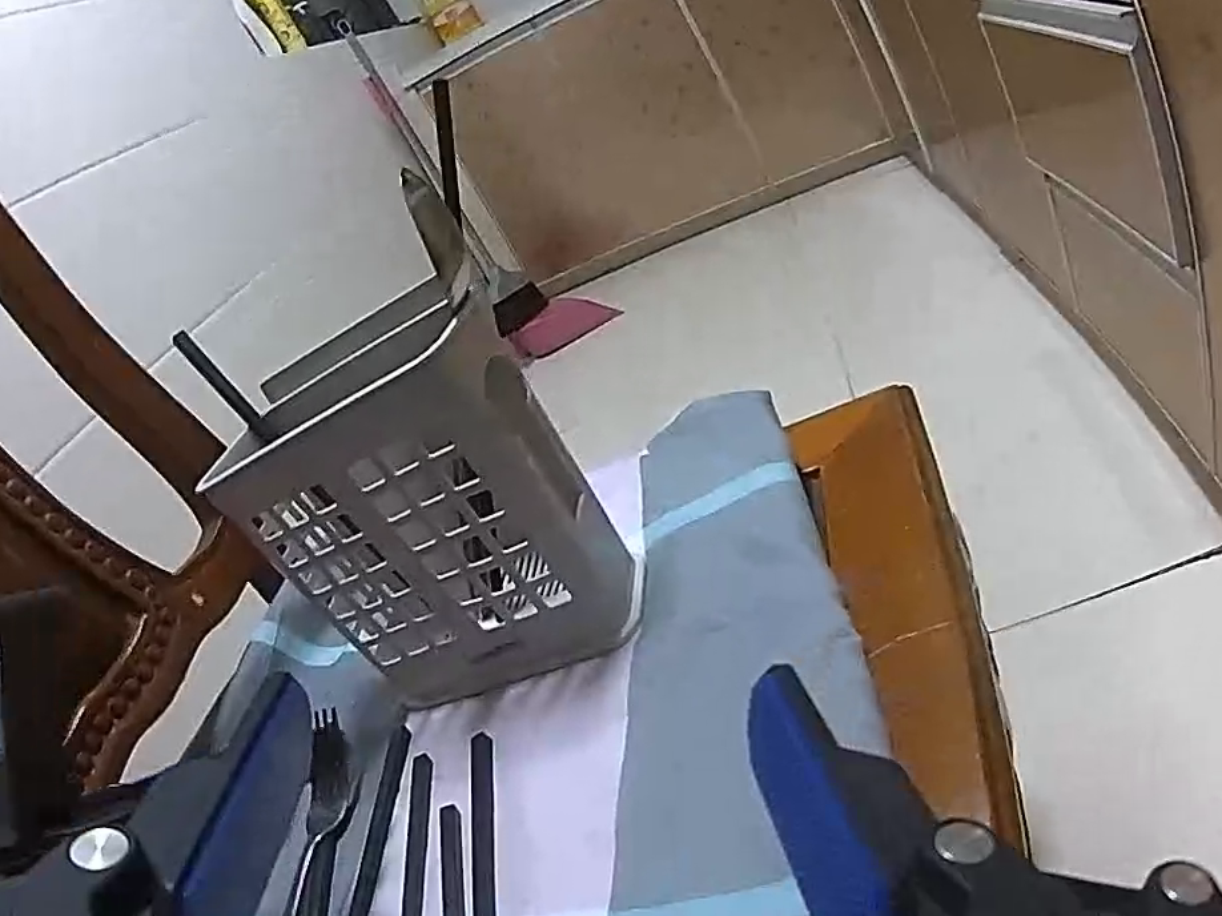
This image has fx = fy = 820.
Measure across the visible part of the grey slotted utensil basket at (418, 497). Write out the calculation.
Real size ≈ 18.4 cm
Opposite edges: (316, 350), (509, 682)
Size in the image = √((509 - 316)² + (682 - 350)²) = 384 px
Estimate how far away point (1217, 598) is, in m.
0.58
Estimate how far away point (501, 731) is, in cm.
35.5
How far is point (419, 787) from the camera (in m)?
0.35
